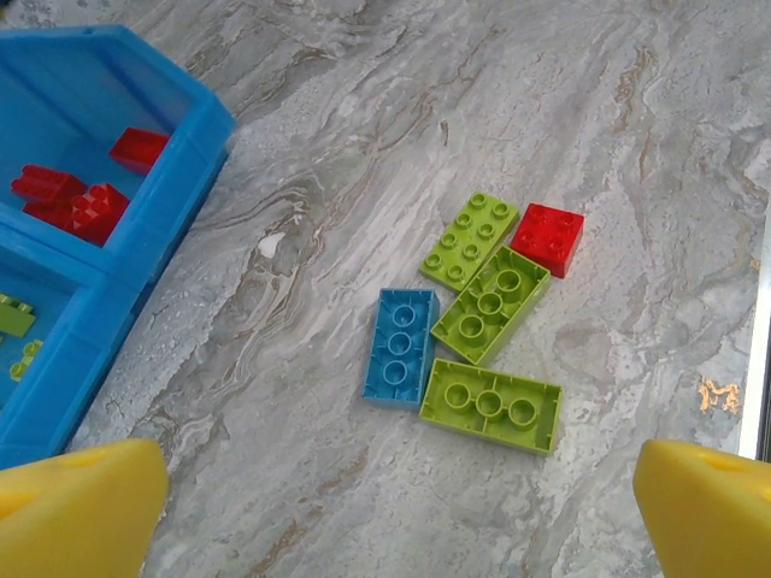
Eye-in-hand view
- If a scanner read the photo column by column starting from the right, which would it reach first: the blue brick near (400, 344) or the square red brick near (548, 233)?
= the square red brick
- If we cropped this photo down to only its left half, would the square red brick near (548, 233) still be in it?
= no
